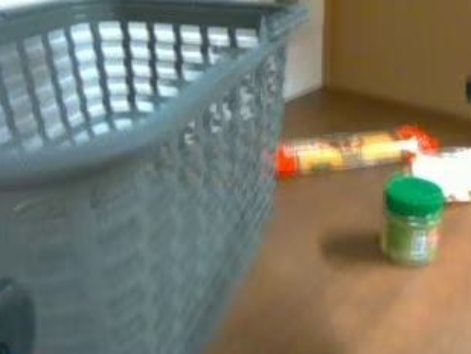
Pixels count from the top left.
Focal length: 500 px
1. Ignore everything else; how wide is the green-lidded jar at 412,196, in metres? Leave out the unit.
0.06
